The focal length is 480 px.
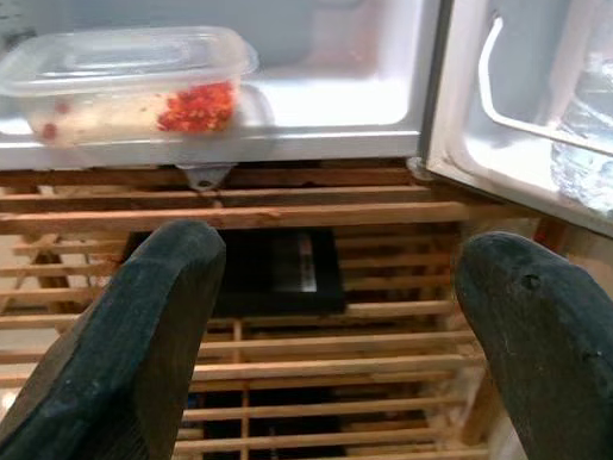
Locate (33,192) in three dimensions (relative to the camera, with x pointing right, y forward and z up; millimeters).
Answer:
(-249, 430, 34)

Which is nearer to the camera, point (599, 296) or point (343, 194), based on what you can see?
point (599, 296)

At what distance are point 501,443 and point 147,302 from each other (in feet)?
2.308

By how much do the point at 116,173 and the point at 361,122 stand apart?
0.224 meters

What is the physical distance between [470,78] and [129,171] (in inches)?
11.61

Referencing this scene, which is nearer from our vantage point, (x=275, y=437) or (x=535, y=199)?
(x=535, y=199)

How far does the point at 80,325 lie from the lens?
6.4 centimetres

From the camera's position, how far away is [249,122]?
41.1cm

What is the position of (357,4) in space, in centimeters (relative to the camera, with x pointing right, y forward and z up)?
(5.7, 51.8, 25.2)

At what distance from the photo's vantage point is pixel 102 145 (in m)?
0.400

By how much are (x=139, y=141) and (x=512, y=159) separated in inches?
11.71

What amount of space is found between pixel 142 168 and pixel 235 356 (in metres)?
0.233

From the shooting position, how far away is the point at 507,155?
351 mm

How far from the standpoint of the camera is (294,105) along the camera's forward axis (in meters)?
0.424

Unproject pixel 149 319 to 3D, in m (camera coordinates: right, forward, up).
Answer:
(-0.021, 0.064, -0.012)

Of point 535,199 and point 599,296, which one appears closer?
point 599,296

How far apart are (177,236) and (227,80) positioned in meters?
0.318

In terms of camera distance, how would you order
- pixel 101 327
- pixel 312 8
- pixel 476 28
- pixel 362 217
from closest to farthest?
pixel 101 327
pixel 476 28
pixel 362 217
pixel 312 8

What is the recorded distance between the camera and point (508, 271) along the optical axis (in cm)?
8.2

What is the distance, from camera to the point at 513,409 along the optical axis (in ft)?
0.282

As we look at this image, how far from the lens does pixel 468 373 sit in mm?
661

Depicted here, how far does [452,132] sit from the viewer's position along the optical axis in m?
0.360

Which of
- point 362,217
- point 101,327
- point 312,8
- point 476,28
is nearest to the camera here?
point 101,327
